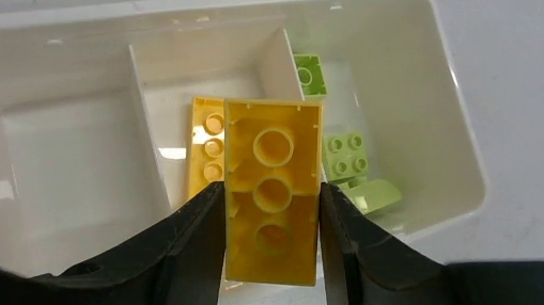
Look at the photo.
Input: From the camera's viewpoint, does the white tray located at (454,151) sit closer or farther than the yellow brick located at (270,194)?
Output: farther
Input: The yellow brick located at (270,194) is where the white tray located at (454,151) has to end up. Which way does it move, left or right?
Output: left
